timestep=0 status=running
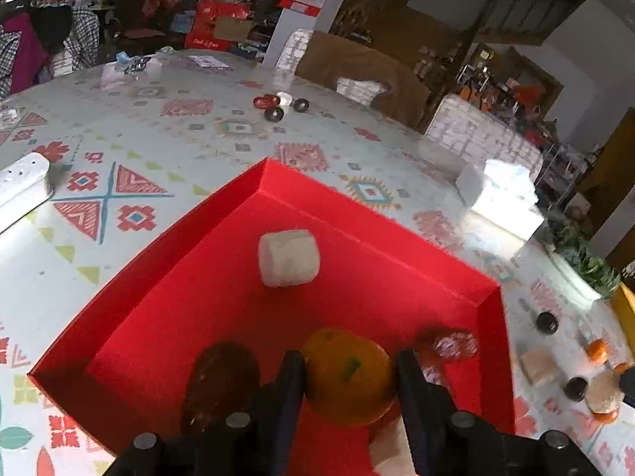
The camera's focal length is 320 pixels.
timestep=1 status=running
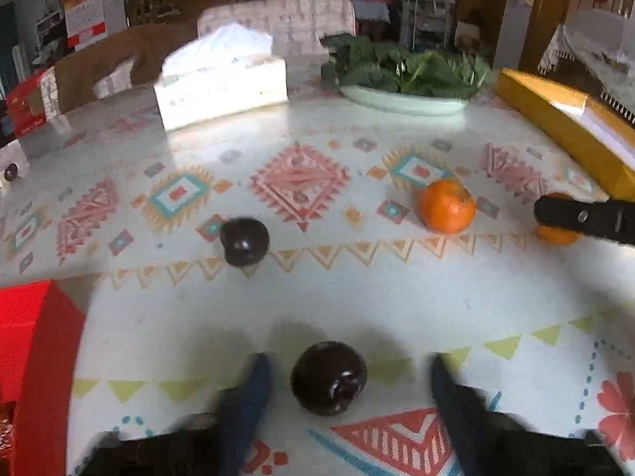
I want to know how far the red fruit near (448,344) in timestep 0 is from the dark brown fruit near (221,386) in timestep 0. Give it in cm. 14.7
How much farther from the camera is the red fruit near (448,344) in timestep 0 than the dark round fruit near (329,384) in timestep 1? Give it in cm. 9.9
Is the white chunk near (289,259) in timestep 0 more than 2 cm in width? yes
